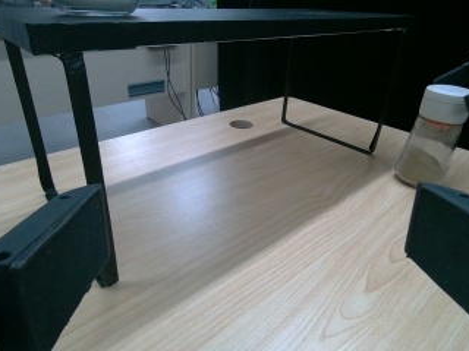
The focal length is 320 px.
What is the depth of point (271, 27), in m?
0.340
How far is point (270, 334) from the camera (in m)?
0.315
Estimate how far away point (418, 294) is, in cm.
36.1
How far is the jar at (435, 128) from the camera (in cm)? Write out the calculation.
Actual span ≈ 17.3 cm
Edges: (415, 184), (451, 85)
Apparent span = √((451 − 415)² + (184 − 85)²) = 105 px
Distance = focal length × actual span ÷ apparent span = 320 × 17.3 ÷ 105 = 52.7 cm
